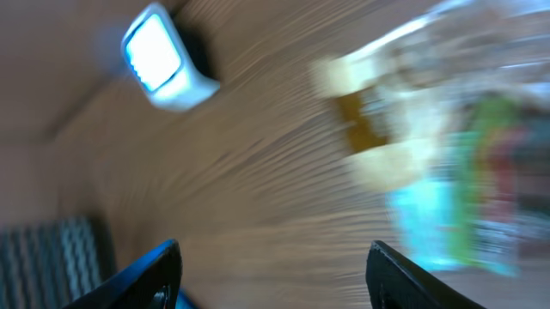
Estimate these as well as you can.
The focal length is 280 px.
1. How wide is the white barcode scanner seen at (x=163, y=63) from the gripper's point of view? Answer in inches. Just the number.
4.3
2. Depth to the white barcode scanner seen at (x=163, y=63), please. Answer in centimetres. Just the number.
39.0
